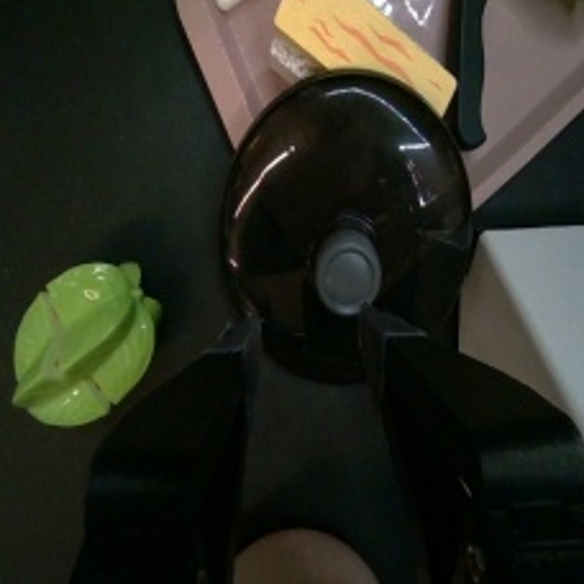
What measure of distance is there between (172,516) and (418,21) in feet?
0.64

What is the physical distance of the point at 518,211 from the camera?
20.9 centimetres

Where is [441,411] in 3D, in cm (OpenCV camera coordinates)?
(3.1, 1.9, 8.5)

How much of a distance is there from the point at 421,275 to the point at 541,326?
4.8 cm

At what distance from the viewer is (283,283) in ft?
0.58

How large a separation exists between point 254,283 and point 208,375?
8.1cm

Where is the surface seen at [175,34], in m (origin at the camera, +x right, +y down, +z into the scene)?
(-0.057, -0.095, 0.194)

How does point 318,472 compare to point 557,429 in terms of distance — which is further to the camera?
point 318,472

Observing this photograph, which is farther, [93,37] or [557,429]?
[93,37]

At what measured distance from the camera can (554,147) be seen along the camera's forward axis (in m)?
0.21

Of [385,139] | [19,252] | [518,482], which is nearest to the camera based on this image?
[518,482]

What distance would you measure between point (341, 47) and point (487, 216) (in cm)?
10.4

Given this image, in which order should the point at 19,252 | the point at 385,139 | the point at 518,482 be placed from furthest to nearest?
the point at 19,252 > the point at 385,139 > the point at 518,482

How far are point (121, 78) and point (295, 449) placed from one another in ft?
0.56

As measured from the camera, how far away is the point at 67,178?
20.0 centimetres

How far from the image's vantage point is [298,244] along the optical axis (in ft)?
0.56

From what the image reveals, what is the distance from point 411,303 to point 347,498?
9.6cm

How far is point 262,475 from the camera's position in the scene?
0.22m

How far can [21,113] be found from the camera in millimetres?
196

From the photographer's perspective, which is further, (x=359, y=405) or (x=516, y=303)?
(x=359, y=405)

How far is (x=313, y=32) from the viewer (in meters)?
0.16

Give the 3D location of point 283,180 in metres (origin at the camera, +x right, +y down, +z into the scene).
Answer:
(-0.004, -0.035, 0.166)

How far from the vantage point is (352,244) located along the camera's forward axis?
15.8 cm
